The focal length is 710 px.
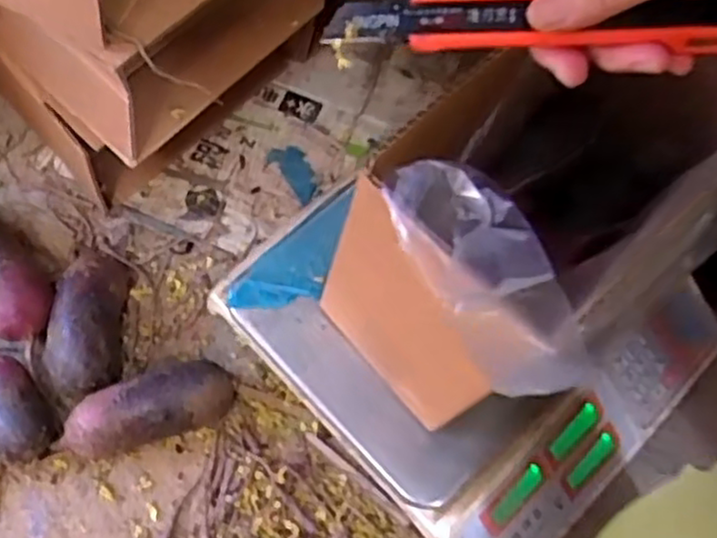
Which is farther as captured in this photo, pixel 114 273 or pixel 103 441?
pixel 114 273

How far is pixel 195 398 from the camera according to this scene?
57.3 centimetres

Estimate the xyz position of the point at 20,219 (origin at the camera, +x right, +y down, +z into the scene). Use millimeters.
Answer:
(-346, -50, 671)

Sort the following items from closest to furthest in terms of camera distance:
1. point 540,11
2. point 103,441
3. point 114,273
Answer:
point 540,11
point 103,441
point 114,273

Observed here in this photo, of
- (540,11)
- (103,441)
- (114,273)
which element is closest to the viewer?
(540,11)

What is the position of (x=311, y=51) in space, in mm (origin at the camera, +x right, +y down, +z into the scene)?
(-55, -241, 771)

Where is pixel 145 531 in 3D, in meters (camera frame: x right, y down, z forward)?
(-0.178, 0.217, 0.581)

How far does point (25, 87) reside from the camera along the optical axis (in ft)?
1.967

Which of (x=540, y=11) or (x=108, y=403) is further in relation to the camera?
(x=108, y=403)

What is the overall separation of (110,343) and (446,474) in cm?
28.6

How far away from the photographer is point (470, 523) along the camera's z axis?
0.569 metres

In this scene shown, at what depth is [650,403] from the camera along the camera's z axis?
66.3 cm

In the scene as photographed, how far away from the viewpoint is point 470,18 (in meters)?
0.333

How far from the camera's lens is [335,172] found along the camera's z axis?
0.733 metres

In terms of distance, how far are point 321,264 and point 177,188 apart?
198mm

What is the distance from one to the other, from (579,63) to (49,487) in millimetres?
514

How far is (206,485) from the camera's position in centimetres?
59.4

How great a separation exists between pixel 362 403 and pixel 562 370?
230 mm

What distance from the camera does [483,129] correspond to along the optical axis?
0.430 meters

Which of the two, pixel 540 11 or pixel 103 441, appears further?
pixel 103 441

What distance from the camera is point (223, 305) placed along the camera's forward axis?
0.592 metres

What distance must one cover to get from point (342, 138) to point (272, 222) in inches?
4.77

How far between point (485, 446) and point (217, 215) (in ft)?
1.045
